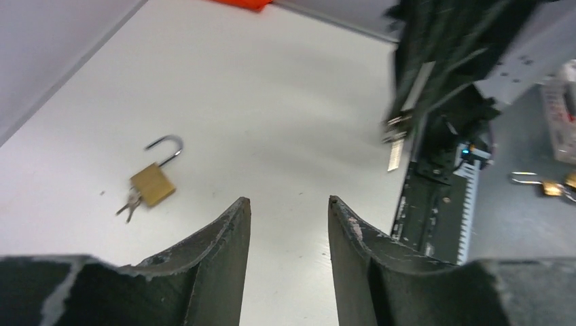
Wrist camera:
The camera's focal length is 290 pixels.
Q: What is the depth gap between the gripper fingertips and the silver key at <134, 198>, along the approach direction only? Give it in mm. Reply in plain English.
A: Looks like 191 millimeters.
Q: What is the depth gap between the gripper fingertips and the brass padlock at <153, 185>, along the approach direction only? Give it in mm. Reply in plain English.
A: Looks like 211 millimeters.
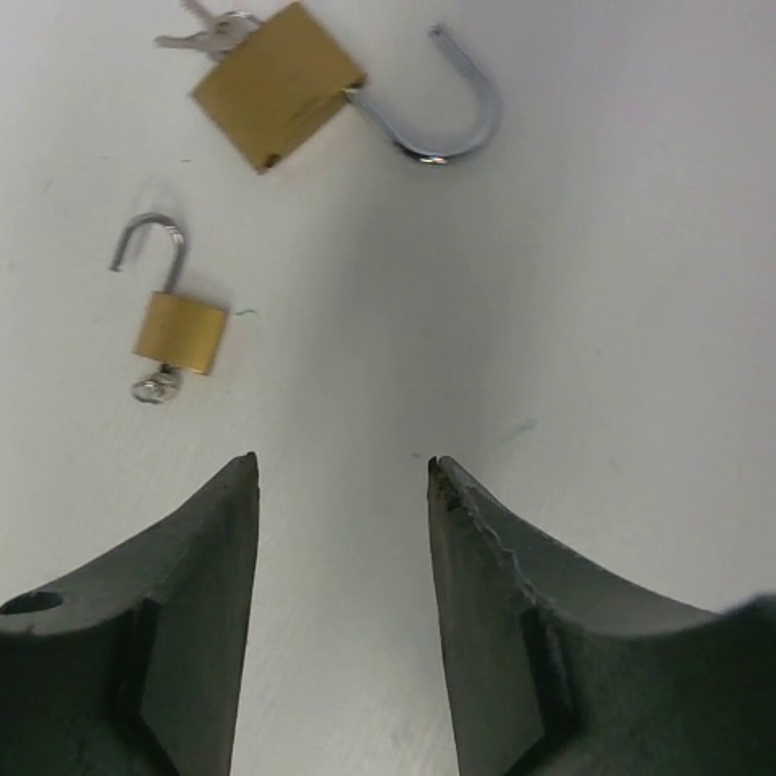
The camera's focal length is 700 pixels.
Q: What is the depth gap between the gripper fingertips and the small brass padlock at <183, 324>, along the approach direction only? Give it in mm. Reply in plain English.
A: Looks like 145 millimeters.
